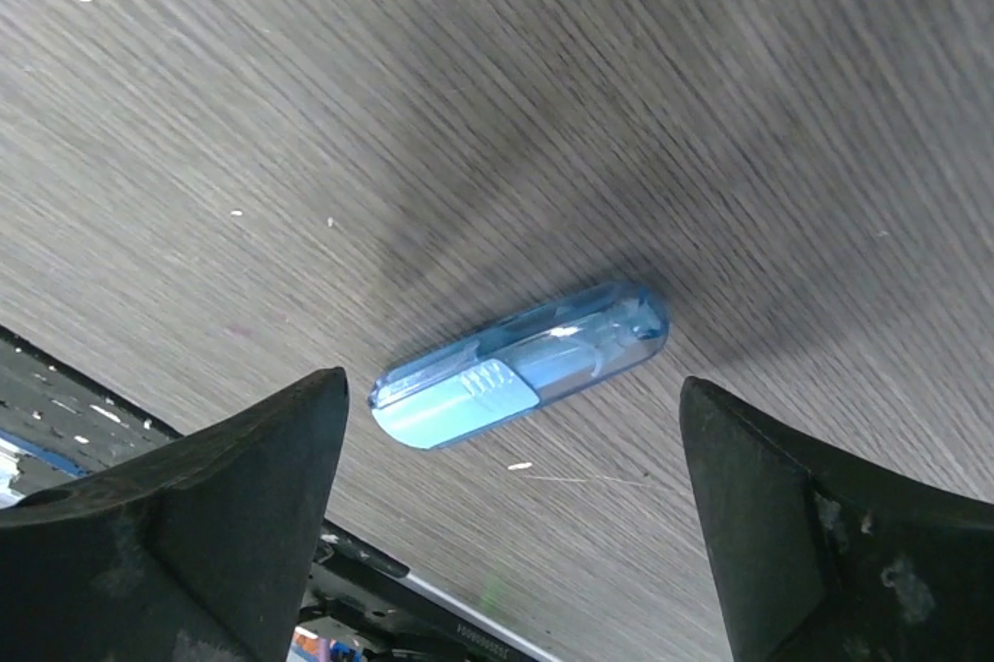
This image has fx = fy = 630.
The scene depth at the translucent blue marker is 14.4 cm.
The real width of the translucent blue marker is roughly 2.3 cm.
